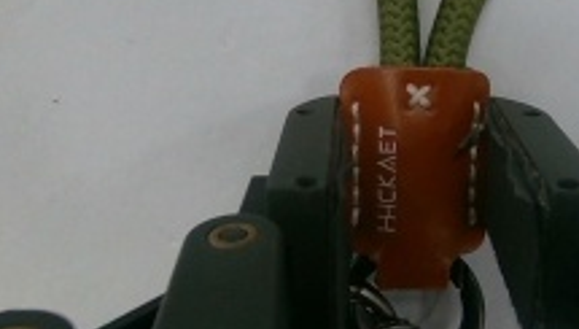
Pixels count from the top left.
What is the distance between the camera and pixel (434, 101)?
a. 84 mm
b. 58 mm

a

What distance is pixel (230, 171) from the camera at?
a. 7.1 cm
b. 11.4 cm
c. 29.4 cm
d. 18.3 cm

b

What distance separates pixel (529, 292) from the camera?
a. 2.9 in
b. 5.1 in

a

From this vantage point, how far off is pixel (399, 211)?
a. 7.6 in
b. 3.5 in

b

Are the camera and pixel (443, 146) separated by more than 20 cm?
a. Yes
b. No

b

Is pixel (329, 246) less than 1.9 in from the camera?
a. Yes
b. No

b

